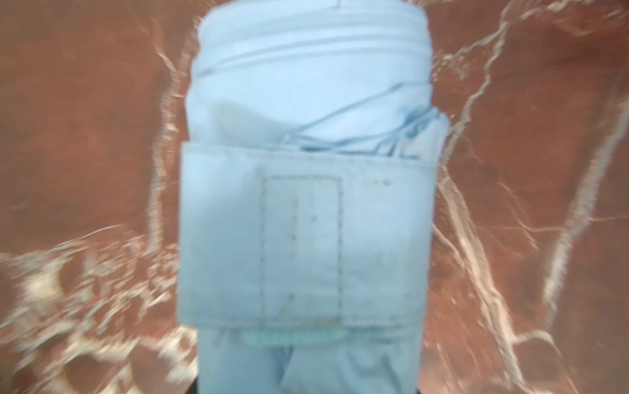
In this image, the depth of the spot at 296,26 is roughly 6cm.
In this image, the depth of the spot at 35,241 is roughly 14cm.
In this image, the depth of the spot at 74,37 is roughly 14cm.
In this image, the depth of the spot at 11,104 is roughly 14cm.
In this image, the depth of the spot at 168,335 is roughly 14cm.
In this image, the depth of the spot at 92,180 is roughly 14cm.
